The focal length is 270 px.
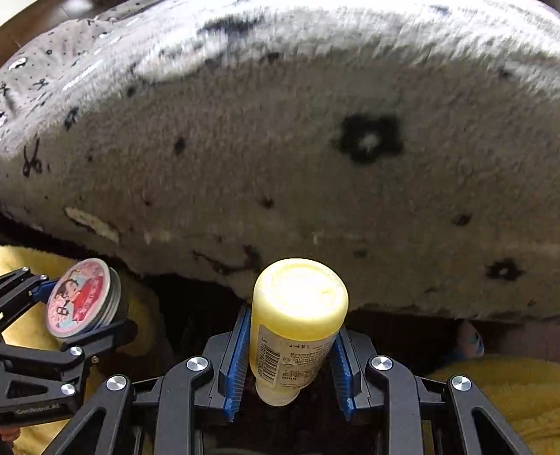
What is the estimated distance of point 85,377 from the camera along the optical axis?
101mm

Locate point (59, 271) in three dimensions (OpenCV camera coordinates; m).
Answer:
(-0.315, 0.055, 0.291)

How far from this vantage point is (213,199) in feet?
0.536

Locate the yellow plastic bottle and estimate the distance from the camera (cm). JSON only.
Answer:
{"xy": [296, 325], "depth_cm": 7.8}

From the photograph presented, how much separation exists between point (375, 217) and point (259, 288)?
7.7 centimetres

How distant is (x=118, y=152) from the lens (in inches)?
6.40

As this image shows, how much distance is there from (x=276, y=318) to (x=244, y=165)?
8.5cm

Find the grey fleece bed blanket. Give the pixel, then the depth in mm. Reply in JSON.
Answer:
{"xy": [331, 155], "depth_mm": 120}

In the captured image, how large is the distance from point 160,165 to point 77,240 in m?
0.306

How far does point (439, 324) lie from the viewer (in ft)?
1.259

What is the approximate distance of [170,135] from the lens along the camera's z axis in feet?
0.472

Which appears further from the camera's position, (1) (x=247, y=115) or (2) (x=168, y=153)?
(2) (x=168, y=153)

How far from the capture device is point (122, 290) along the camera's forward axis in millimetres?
160

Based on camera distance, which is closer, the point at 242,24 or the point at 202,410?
the point at 202,410

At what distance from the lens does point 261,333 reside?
87mm

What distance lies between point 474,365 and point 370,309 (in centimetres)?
17.8

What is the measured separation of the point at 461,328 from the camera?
36.3 centimetres

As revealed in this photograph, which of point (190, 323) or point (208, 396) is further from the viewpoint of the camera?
point (190, 323)

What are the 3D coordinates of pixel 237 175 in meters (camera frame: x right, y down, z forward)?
(-0.023, -0.028, 0.144)
